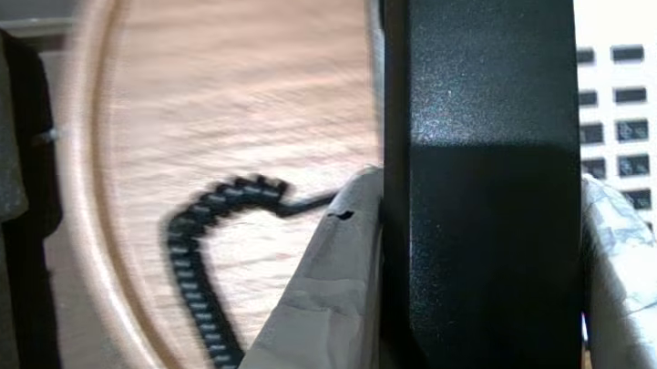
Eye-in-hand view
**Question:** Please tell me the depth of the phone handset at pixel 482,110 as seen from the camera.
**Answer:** Roughly 9.5cm from the viewpoint.

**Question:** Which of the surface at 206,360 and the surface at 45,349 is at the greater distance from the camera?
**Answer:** The surface at 45,349 is deeper.

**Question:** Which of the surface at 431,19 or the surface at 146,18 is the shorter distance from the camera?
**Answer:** Should be the surface at 431,19.

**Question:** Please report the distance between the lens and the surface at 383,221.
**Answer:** It's 10.1cm away.

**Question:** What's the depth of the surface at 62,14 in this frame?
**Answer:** I'd say 84.5cm.

